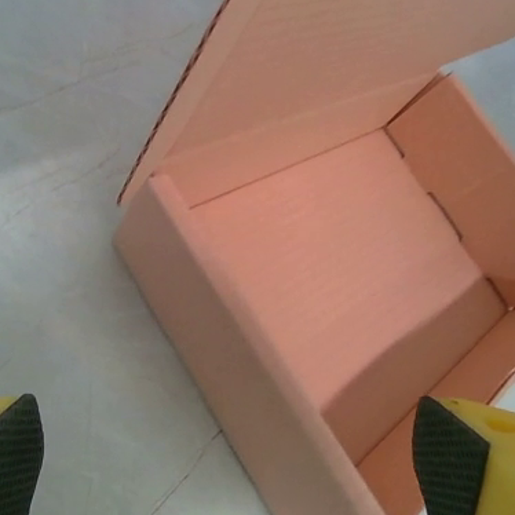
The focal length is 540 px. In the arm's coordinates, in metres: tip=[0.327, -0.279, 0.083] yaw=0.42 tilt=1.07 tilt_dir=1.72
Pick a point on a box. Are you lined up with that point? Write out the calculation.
Box: at (342, 303)
Where the gripper would land if lowered vertically: (121, 470)
Offset right in the image ≈ 0.075 m
Offset up in the image ≈ 0.058 m
Image right, in the arm's axes = (cos(yaw), sin(yaw)) = (cos(0.42), sin(0.42)) = (0.913, 0.408)
Image up, in the arm's axes = (-sin(yaw), cos(yaw)) = (-0.408, 0.913)
Move = offset right × image right + offset up × image up = 0.075 × (0.913, 0.408) + 0.058 × (-0.408, 0.913) = (0.045, 0.084) m
New position = tip + move = (0.327, -0.279) + (0.045, 0.084) = (0.372, -0.195) m
Distance to move = √(0.045² + 0.084²) = 0.095 m
Lined up (within 0.02 m)? 0.095 ≥ 0.02, so no
